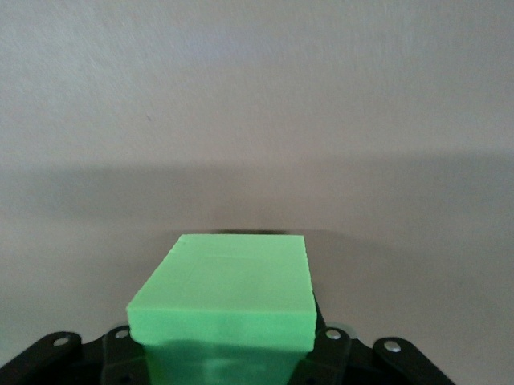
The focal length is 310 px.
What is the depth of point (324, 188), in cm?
16.1
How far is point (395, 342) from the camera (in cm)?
10.6
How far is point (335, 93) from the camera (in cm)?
14.9
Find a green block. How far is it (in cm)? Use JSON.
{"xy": [223, 313], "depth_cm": 9.3}
